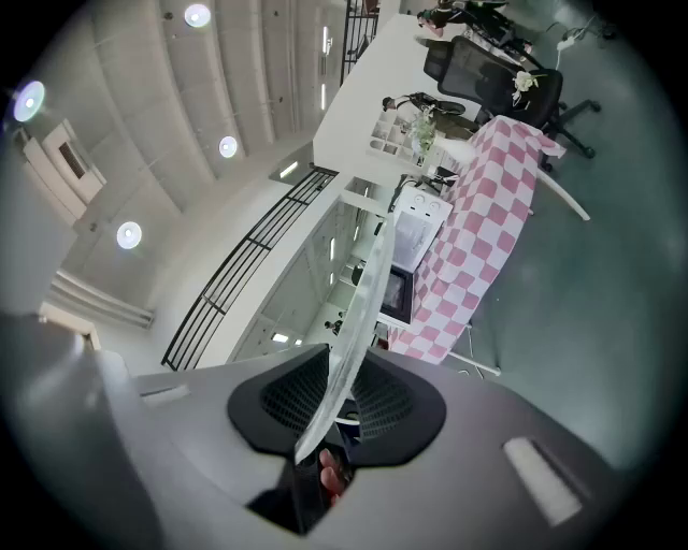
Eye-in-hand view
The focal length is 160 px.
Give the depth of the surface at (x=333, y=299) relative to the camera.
The estimated depth of the surface at (x=333, y=299) from the camera is 565.8 centimeters.
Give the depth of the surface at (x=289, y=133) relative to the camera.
The estimated depth of the surface at (x=289, y=133) from the camera is 429.2 centimeters.
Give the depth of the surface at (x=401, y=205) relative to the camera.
The estimated depth of the surface at (x=401, y=205) from the camera is 72.6 centimeters.
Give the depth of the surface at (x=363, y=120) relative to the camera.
The estimated depth of the surface at (x=363, y=120) from the camera is 248.3 centimeters.
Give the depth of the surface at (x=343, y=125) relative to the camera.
The estimated depth of the surface at (x=343, y=125) from the camera is 269.5 centimeters.
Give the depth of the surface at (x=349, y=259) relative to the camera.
The estimated depth of the surface at (x=349, y=259) from the camera is 550.4 centimeters.
